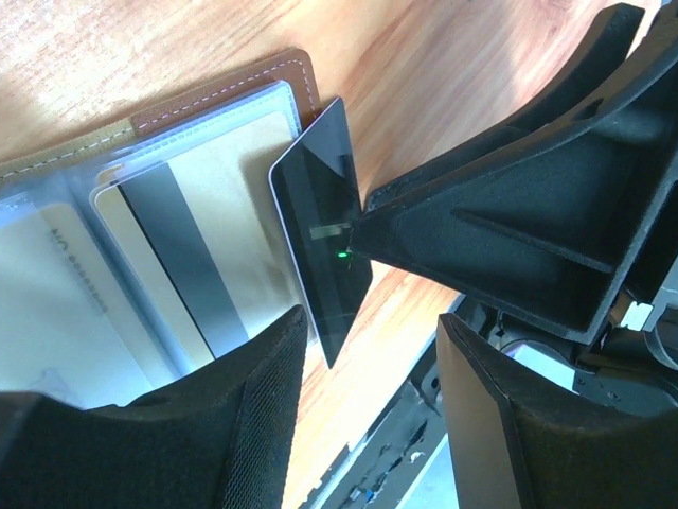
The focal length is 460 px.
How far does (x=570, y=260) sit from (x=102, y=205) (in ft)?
0.427

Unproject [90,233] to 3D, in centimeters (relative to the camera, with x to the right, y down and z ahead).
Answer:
(-5.6, -0.5, 10.8)

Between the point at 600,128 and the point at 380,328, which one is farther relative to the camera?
the point at 380,328

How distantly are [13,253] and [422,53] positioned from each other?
149mm

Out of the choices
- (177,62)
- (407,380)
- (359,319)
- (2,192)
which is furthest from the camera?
(407,380)

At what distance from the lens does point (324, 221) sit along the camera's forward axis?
0.524 feet

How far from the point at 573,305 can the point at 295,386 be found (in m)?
0.089

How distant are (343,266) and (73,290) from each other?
0.094 meters

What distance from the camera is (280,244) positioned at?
0.484 feet

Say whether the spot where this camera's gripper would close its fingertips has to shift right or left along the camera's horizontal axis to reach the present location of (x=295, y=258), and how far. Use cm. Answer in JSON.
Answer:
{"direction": "left", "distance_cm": 2.5}

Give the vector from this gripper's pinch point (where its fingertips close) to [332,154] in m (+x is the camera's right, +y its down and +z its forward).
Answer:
(-0.013, -0.054, 0.007)

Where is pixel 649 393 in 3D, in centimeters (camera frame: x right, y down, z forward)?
(15.5, 7.0, 21.4)

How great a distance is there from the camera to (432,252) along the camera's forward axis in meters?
0.147

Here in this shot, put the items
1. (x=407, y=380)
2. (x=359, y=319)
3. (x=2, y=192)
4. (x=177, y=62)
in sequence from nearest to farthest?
1. (x=2, y=192)
2. (x=177, y=62)
3. (x=359, y=319)
4. (x=407, y=380)

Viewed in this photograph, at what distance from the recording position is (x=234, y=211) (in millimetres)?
131

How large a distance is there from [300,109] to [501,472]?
0.387 feet

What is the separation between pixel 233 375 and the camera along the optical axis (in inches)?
3.50

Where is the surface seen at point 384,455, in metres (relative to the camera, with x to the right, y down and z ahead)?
(0.029, 0.127, 0.287)

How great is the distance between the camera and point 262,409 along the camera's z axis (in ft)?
0.291

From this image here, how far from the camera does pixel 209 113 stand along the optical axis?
12.0 cm

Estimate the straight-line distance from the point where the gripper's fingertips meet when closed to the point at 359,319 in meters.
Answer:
0.067

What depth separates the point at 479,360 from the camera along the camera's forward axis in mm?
96

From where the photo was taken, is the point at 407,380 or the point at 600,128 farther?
the point at 407,380

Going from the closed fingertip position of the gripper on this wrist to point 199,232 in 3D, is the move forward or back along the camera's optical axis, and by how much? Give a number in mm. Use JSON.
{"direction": "back", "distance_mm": 22}

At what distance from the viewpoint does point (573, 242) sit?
133mm

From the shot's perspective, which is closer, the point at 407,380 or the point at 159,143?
the point at 159,143

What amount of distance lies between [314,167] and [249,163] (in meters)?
0.025
